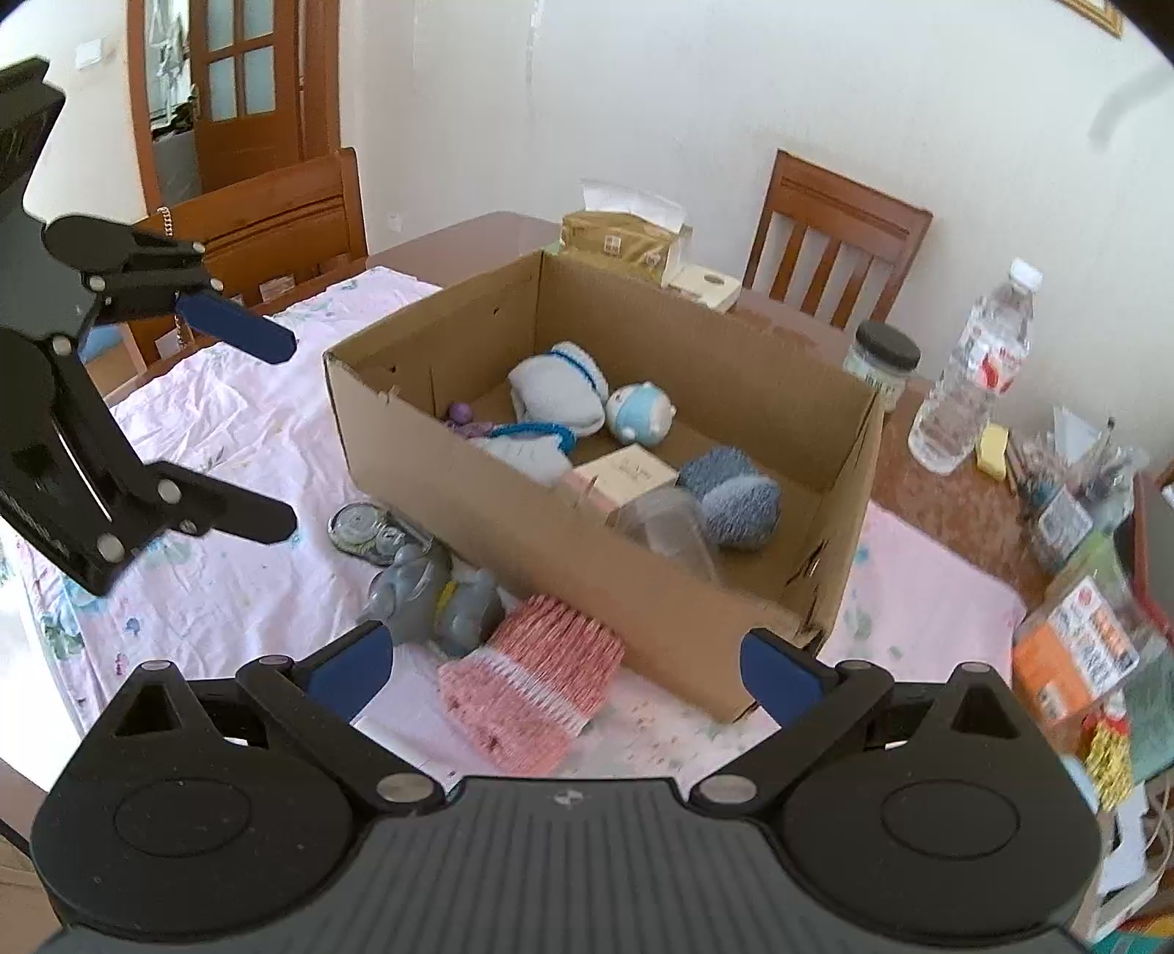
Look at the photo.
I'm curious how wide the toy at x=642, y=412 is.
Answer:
roughly 0.049 m
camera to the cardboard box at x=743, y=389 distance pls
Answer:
roughly 0.380 m
